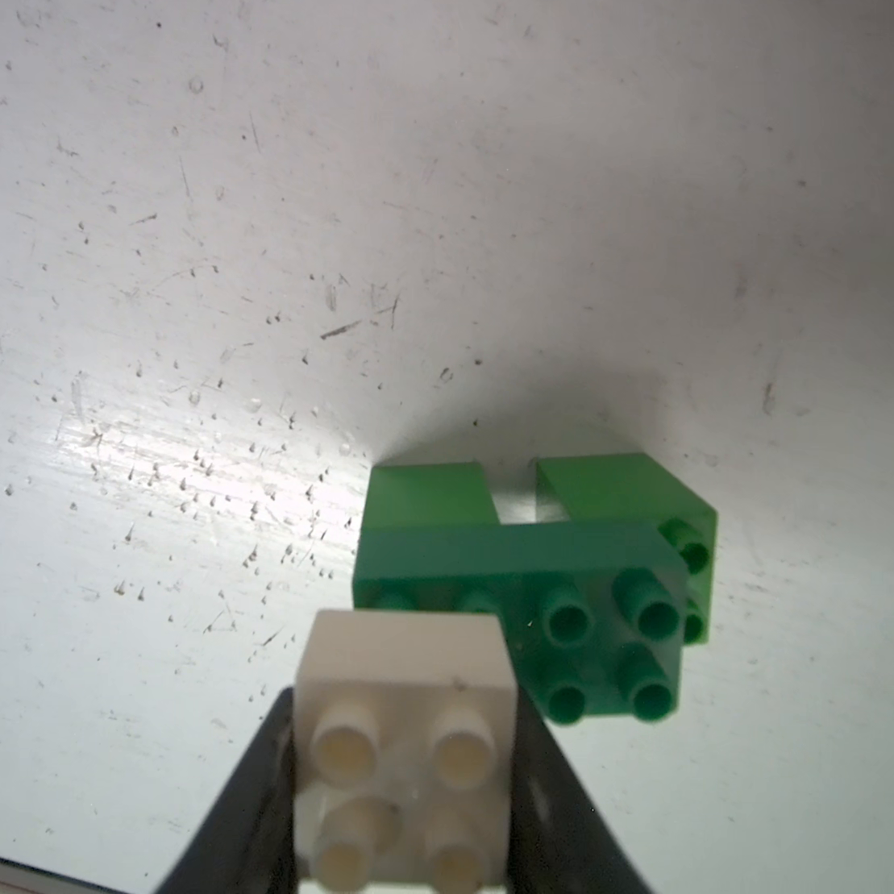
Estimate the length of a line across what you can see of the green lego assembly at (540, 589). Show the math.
True span ≈ 6.5 cm
Opposite edges: (353, 593), (692, 587)
Apparent span = √((692 - 353)² + (593 - 587)²) = 339 px
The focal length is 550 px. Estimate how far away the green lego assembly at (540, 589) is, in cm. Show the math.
Distance = focal length · true span / apparent span = 550 · 6.5 / 339 = 10.5 cm
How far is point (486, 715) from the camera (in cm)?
7.6
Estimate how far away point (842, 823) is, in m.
0.185
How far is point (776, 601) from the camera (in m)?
0.166
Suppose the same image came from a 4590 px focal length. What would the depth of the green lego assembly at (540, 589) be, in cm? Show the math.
Distance = focal length · true span / apparent span = 4590 · 6.5 / 339 = 88.0 cm
